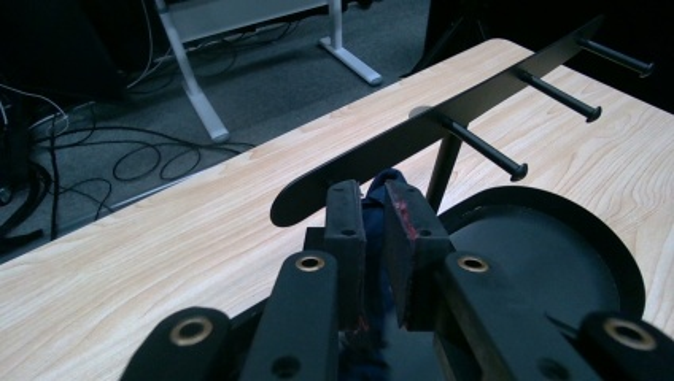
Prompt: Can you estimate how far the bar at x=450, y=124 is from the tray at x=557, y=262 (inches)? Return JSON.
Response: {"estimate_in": 9.2}

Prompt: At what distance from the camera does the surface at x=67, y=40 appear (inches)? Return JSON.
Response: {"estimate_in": 47.6}

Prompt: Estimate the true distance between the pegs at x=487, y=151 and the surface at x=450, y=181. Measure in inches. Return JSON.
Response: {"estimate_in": 9.5}

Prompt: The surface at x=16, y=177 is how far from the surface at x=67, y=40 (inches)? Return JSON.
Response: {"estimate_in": 20.1}

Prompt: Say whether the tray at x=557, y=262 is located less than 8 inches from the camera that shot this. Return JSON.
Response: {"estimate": false}

